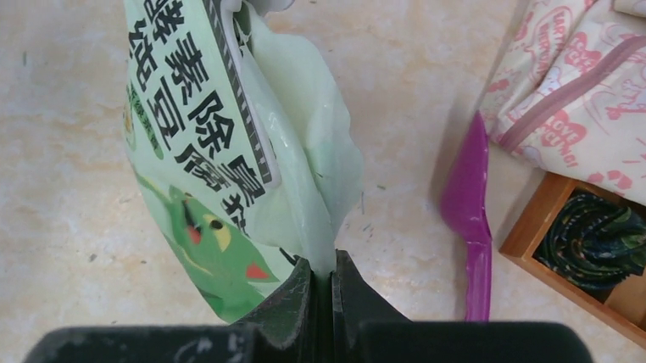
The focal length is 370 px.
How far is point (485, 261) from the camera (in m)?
0.338
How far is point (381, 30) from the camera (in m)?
0.380
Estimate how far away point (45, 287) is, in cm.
35.7
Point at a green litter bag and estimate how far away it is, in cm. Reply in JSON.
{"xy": [243, 153], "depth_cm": 14.7}
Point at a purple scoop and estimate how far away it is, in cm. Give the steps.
Position in the image: (463, 195)
Endpoints: (444, 218), (486, 216)
Apparent size = sqrt((486 - 444)^2 + (218 - 216)^2) = 42 px
Real size: about 4.0 cm
Distance from the camera = focal length * real size / apparent size = 370 * 4.0 / 42 = 35.2 cm
